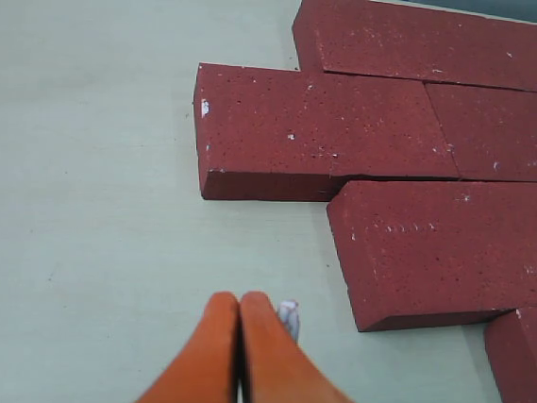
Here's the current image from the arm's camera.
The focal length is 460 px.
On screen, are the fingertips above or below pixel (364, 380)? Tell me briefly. The fingertips appear above pixel (364, 380) in the image.
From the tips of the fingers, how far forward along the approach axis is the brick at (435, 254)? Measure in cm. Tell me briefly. Looks like 24.6 cm.
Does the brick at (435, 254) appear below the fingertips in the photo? No.
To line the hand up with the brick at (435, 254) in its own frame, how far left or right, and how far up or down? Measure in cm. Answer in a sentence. It's 16.5 cm to the right and 10.1 cm down in the gripper's frame.
